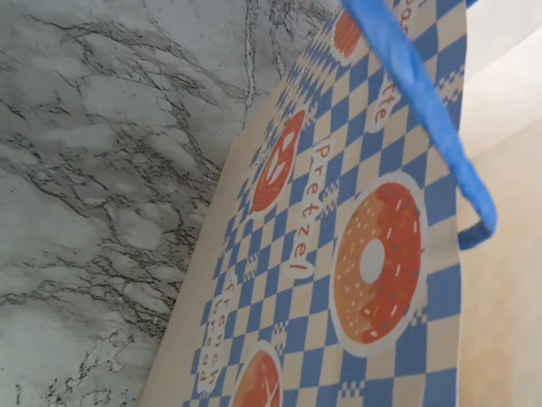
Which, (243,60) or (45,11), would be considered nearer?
(45,11)

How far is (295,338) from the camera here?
0.494 feet

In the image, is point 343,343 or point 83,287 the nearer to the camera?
point 343,343

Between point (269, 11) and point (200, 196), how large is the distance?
0.192 meters

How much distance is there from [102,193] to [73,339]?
0.297 feet

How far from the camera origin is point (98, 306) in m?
0.325

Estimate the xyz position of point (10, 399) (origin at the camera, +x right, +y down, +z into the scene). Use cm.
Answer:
(-14.0, 10.5, 29.4)

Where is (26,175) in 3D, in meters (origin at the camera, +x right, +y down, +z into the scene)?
(-0.143, -0.013, 0.335)

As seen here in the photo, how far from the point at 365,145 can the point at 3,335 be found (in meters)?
0.250

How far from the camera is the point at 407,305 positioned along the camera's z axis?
104mm

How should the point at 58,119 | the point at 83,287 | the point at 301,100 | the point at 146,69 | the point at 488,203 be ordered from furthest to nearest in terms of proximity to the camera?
the point at 146,69, the point at 58,119, the point at 83,287, the point at 301,100, the point at 488,203

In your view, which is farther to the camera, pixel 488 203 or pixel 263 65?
pixel 263 65

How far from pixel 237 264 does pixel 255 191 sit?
0.119ft

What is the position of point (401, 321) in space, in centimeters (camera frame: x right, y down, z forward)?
(3.1, 2.7, 10.4)

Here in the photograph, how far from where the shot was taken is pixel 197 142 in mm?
387

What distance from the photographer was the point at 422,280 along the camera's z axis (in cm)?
10.1

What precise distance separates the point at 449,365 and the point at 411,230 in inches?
1.47

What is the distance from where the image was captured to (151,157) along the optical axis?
36.9 centimetres

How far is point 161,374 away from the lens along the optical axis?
0.290 m

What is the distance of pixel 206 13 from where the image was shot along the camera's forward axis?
429mm

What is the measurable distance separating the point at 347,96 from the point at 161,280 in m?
0.212

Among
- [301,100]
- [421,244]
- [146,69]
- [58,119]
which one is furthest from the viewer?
[146,69]

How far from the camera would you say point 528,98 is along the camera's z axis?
0.244m
